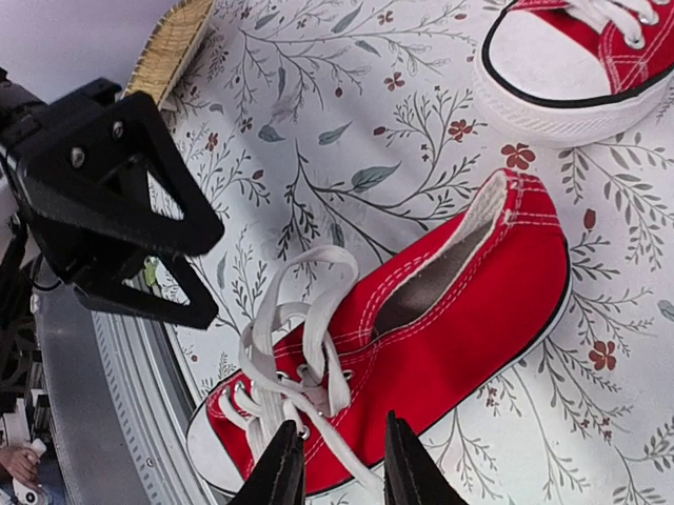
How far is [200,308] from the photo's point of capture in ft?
0.538

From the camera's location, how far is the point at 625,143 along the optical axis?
0.427 feet

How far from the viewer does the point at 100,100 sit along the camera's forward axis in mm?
121

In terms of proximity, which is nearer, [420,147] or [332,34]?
[420,147]

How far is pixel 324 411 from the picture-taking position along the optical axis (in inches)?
5.57

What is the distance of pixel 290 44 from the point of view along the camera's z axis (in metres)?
0.271

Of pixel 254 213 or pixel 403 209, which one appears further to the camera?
pixel 254 213

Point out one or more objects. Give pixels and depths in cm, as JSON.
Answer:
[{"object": "fan", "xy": [169, 48], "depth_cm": 39.4}]

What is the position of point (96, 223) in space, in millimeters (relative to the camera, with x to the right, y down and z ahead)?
(-83, -9, 104)

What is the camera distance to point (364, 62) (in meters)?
0.223

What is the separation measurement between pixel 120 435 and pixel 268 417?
1.008 ft

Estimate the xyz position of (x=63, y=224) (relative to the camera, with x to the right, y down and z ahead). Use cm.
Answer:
(-12.5, -1.2, 12.9)

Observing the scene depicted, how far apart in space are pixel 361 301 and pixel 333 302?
1.1 cm

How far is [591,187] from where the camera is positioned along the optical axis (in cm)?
13.8

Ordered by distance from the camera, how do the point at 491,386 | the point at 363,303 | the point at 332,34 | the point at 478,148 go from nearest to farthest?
the point at 363,303
the point at 491,386
the point at 478,148
the point at 332,34

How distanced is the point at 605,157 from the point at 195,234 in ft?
0.598

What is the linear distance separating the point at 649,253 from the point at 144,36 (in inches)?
28.93

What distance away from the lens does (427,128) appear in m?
0.191
